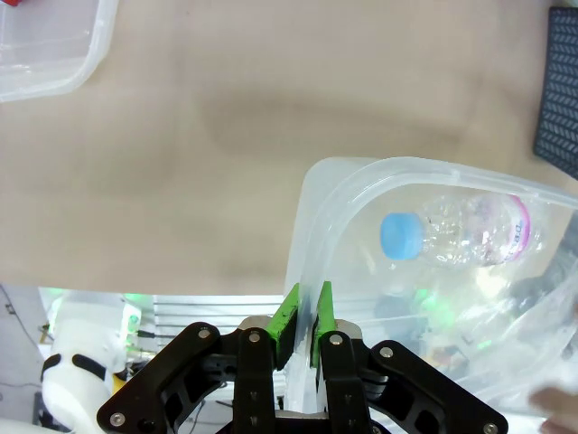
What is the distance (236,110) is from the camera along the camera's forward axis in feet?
1.065

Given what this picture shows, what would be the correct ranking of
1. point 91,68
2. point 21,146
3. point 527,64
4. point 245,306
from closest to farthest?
point 91,68 → point 21,146 → point 527,64 → point 245,306

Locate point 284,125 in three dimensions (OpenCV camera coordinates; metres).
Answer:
(-0.005, -0.104, 0.344)

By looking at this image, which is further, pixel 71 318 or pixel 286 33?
pixel 71 318

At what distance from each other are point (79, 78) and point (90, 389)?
394mm

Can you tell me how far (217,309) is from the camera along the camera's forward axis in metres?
0.621

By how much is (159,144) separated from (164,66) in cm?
8.2

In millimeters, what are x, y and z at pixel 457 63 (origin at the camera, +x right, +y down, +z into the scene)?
(219, -206, 353)

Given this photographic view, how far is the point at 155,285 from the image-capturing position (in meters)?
0.397

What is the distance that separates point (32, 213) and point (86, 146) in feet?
0.389

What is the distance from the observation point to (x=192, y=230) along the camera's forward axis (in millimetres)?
375

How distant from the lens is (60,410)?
0.314 metres

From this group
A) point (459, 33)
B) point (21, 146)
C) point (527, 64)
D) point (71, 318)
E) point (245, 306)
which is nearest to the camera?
point (21, 146)

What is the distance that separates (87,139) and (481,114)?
19.91 inches

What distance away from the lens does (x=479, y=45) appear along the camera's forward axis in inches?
13.61

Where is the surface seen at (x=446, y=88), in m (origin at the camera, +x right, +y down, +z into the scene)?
(0.204, -0.173, 0.366)

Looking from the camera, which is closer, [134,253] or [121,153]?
[121,153]

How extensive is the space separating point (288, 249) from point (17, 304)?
164.6cm

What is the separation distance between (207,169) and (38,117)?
0.206m

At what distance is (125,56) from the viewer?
0.881 feet

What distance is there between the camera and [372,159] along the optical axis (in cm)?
38.9

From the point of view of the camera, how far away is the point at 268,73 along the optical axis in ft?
1.030
